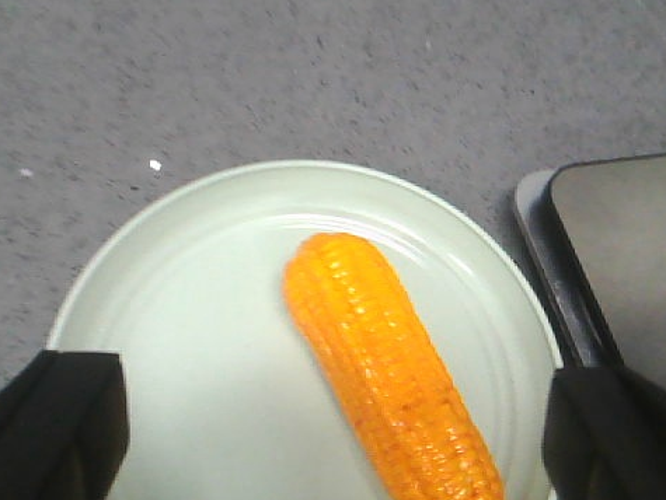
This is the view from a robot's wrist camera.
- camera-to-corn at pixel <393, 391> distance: 0.248 metres
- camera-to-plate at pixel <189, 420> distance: 0.267 metres
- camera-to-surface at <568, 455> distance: 0.096 metres
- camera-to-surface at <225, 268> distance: 0.299 metres
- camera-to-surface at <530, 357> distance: 0.295 metres
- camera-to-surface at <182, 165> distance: 0.330 metres
